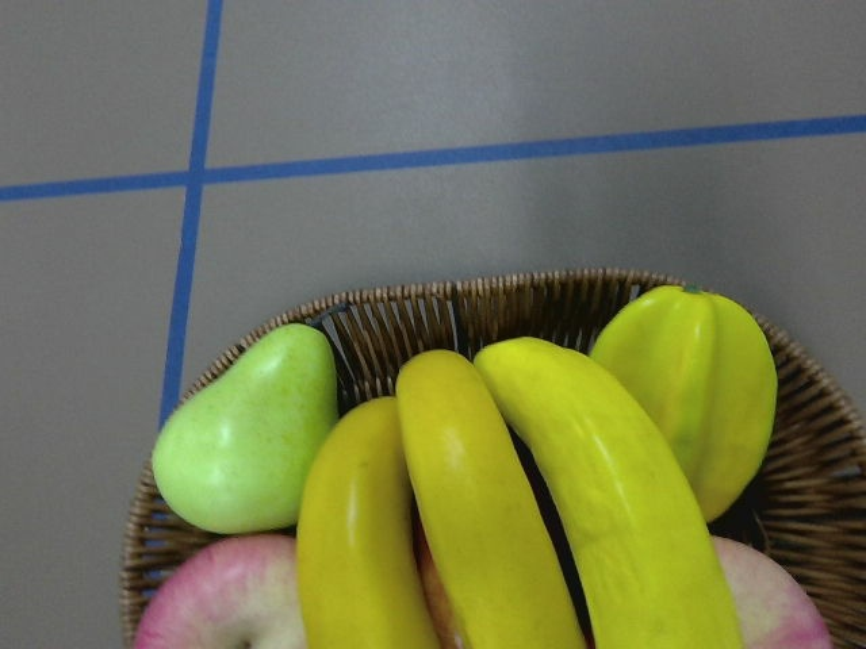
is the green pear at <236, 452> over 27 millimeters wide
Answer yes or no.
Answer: yes
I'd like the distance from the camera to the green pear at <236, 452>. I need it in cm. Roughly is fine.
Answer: It's about 24 centimeters away.
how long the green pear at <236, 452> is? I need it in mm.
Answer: It measures roughly 88 millimeters.
